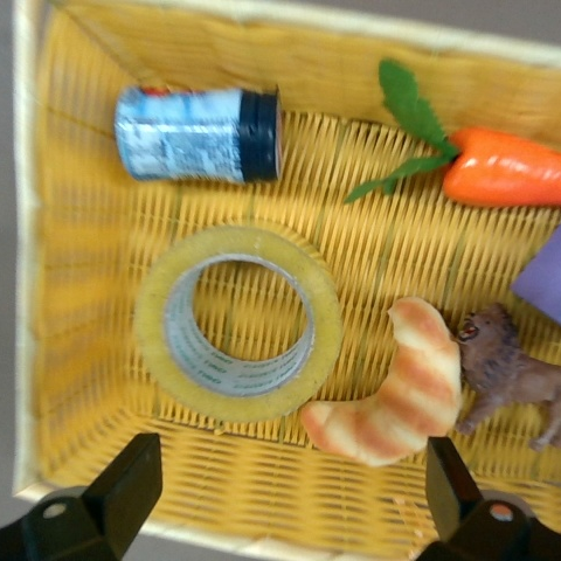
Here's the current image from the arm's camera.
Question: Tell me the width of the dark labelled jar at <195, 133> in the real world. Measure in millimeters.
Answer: 42 millimeters

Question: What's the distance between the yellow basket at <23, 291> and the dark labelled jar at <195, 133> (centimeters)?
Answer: 12.1 centimeters

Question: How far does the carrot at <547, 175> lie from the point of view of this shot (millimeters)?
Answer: 240 millimeters

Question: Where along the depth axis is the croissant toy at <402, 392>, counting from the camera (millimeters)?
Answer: 273 millimeters

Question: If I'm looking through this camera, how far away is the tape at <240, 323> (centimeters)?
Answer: 29.9 centimeters

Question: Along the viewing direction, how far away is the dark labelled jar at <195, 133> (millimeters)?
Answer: 222 millimeters

